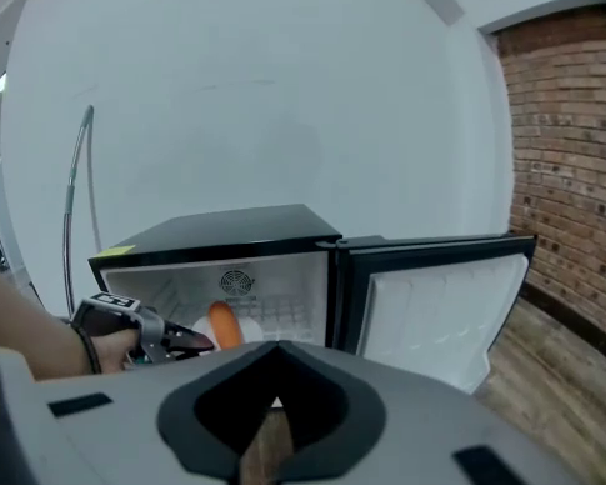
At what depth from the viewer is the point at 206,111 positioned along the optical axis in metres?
0.472

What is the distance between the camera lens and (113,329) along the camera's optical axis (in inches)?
5.68

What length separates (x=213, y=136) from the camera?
50.2cm

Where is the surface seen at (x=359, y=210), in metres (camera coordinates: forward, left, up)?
(0.698, -0.212, 0.119)

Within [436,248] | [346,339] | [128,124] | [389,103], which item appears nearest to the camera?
[436,248]

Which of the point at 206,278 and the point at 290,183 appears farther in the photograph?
the point at 290,183

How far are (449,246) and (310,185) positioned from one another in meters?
0.484

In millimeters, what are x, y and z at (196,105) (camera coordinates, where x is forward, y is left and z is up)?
(458, 320, 434)

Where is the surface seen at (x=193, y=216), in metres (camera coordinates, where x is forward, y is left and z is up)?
(0.492, 0.319, 0.076)

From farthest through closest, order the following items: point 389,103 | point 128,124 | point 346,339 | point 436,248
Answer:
point 389,103
point 128,124
point 346,339
point 436,248

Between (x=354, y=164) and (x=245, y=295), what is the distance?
22.22 inches

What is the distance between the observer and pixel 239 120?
0.508m

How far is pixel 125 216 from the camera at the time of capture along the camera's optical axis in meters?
0.491

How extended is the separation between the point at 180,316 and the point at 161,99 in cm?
67.2

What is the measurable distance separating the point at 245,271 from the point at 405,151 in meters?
0.742

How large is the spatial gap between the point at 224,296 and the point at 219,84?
656 millimetres

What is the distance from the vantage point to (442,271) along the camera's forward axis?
0.715ft

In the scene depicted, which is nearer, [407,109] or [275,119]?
[275,119]

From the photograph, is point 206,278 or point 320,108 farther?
point 320,108

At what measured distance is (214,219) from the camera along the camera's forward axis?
41.9cm

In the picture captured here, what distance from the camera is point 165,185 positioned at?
1.651 feet

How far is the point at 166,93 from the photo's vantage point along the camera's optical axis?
416 millimetres

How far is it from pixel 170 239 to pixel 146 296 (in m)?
0.179
